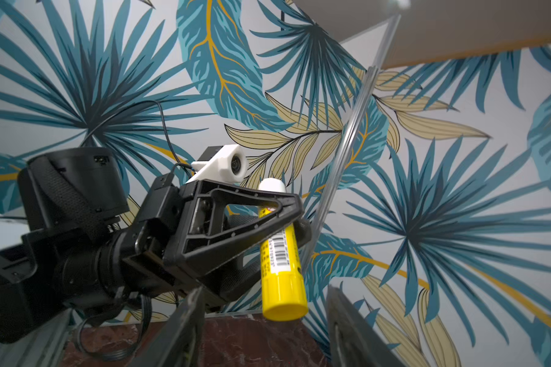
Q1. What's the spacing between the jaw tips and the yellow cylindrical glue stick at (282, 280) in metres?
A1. 0.019 m.

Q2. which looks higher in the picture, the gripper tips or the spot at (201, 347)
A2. The gripper tips.

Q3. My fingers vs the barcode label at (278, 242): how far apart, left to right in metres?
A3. Right 0.008 m.

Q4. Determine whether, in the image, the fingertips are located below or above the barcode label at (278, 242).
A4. Below.

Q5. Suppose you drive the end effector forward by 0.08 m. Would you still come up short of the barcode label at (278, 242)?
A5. No.

